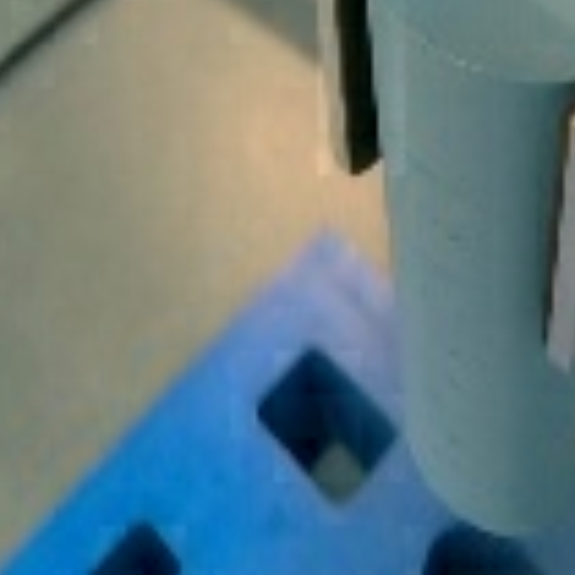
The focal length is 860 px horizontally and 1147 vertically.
<question>Which is at less depth: point (177, 539) or the peg seen at (468, 216)?</question>
<answer>the peg seen at (468, 216)</answer>
<question>Give me the depth of point (90, 512).</question>
<answer>around 11.1 inches</answer>
<question>What's the distance to point (501, 397) from the camera position?</question>
<answer>around 5.7 inches</answer>
